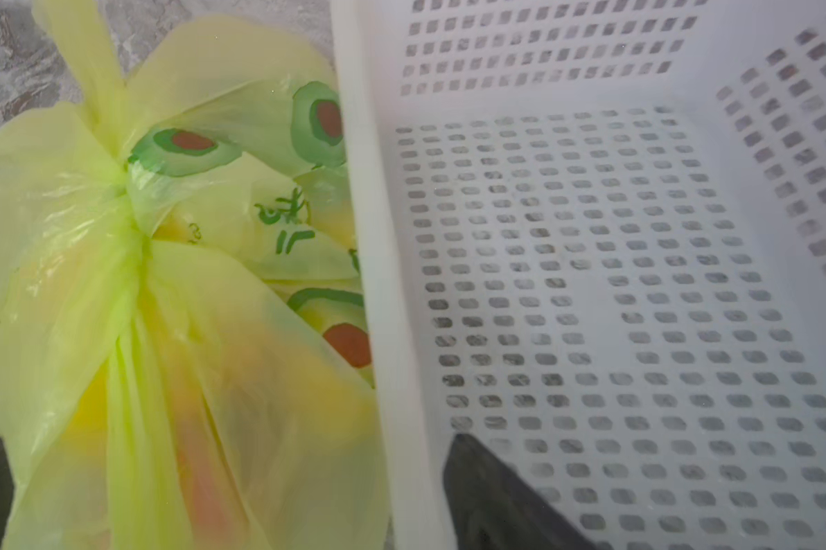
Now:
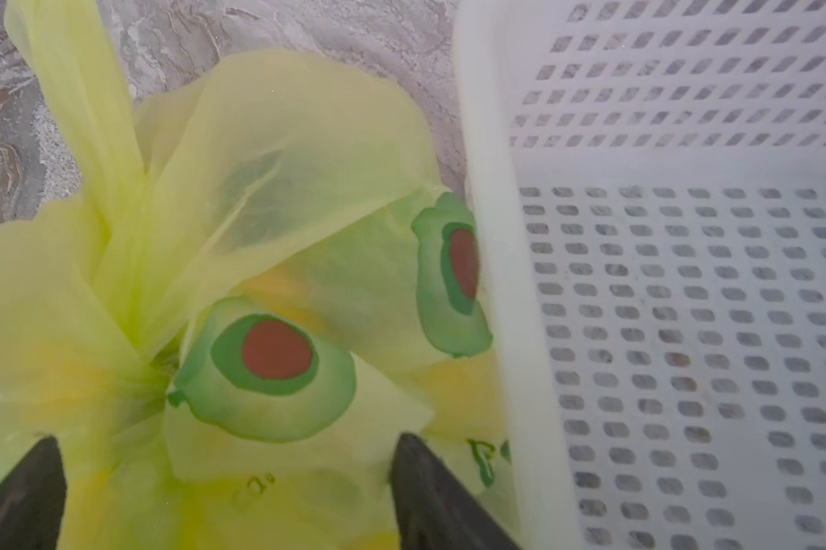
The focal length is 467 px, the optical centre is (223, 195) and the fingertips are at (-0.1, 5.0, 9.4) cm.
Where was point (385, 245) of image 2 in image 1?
[272, 102]
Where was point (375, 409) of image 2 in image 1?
[250, 166]
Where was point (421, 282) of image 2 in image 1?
[294, 122]
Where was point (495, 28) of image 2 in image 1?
out of view
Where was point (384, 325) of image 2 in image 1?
[269, 144]
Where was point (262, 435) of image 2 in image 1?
[181, 173]
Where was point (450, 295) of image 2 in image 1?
[314, 131]
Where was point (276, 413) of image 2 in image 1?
[189, 163]
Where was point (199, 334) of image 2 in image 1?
[147, 133]
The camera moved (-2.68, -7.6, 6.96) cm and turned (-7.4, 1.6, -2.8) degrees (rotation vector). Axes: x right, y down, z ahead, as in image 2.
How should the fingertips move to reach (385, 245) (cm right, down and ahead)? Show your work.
In image 1: (272, 102)
Lens distortion: small
Corrected for the turn = (272, 102) rotated by (7.4, -1.6, 2.8) degrees = (266, 40)
Shift in y = 40 - 245 = -205 px
Pixels from centre = 40 - 195 = -155 px
Depth = (focal length * move down - pixels from centre * move ahead) / shift = (467 * (-7.6) - (-155) * 6.96) / (-205) = (-3549.2 - (-1078.8)) / (-205) = -2470.4 / (-205) = 12.1 cm
Right of the camera = (x - centre x) * depth / focal length = (385 - 223) * 12.1 / 467 = 4.2 cm
Down from the camera = (y - centre y) * depth / focal length = (245 - 195) * 12.1 / 467 = 1.3 cm
Offset = (right, down, depth) - fingertips = (4.2, 1.3, 12.1) - (-0.1, 5.0, 9.4) = (4.3, -3.7, 2.7) cm
Between the fingers? no
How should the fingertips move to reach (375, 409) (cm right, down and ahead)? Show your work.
In image 1: (250, 166)
Lens distortion: small
Corrected for the turn = (250, 166) rotated by (7.4, -1.6, 2.8) degrees = (240, 106)
Shift in y = 106 - 409 = -303 px
Pixels from centre = 106 - 195 = -89 px
Depth = (focal length * move down - pixels from centre * move ahead) / shift = (467 * (-7.6) - (-89) * 6.96) / (-303) = (-3549.2 - (-619.44)) / (-303) = -2929.76 / (-303) = 9.7 cm
Right of the camera ≈ 3.2 cm
Down from the camera ≈ 4.1 cm
Offset = (right, down, depth) - fingertips = (3.2, 4.1, 9.7) - (-0.1, 5.0, 9.4) = (3.3, -0.9, 0.3) cm
Between the fingers? maybe
